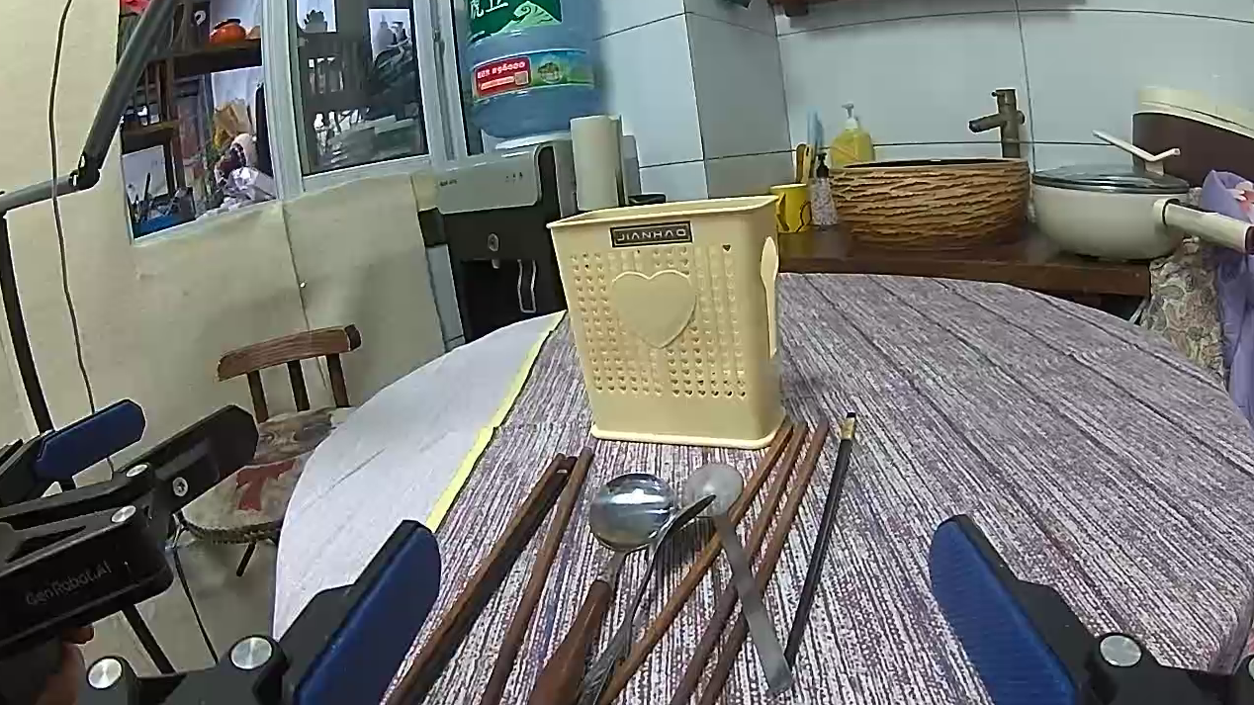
**Across, is the cream perforated utensil holder bigger than 8 cm? True or false?**
True

**Give the 3D distance separating the cream perforated utensil holder at (671,293) and the metal spoon at (715,484). Give it in centimeters.**
11.8

**Depth reading at the metal spoon at (715,484)? Give it in centimeters.**
32.2

**How far back from the lens is the cream perforated utensil holder? Give it in centimeters.**
36.6

